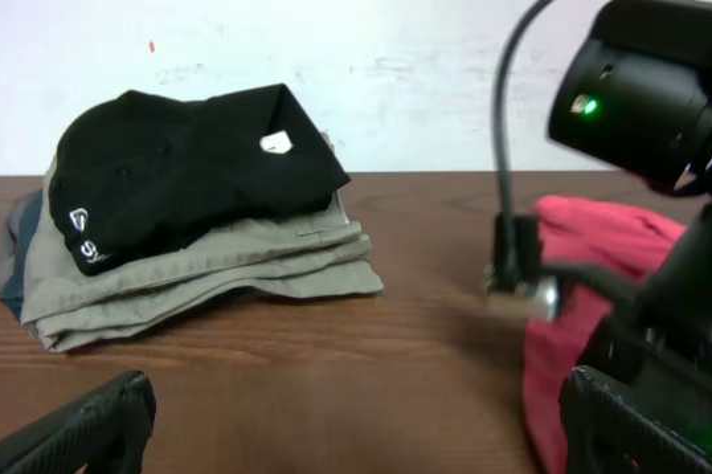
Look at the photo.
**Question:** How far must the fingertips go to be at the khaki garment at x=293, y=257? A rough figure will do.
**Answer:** 268 millimeters

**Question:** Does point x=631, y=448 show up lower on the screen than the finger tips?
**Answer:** yes

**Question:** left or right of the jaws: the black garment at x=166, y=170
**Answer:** left

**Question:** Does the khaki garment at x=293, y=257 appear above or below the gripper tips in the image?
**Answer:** above

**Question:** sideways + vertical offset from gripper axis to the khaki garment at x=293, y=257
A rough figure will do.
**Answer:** 55 millimeters to the left and 99 millimeters down

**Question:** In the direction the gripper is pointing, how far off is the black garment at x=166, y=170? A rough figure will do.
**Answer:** 254 millimeters

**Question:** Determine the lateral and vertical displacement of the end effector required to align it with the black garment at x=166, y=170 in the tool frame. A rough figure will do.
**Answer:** 151 millimeters to the left and 27 millimeters down

